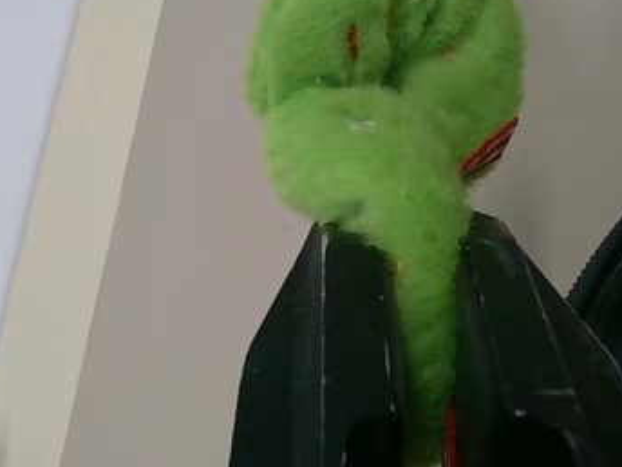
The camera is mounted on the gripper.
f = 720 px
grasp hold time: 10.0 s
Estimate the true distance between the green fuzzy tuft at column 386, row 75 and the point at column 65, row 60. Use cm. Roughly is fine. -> 57 cm
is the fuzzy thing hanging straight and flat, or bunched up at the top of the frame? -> It's bunched up at the top of the frame, with a narrower part running down between the jaws.
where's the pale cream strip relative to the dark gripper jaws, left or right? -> The cream strip is to the left of the gripper jaws.
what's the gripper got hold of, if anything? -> It's holding a fuzzy bright green item with some red bits, possibly a plush toy.
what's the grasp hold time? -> 10.0 s
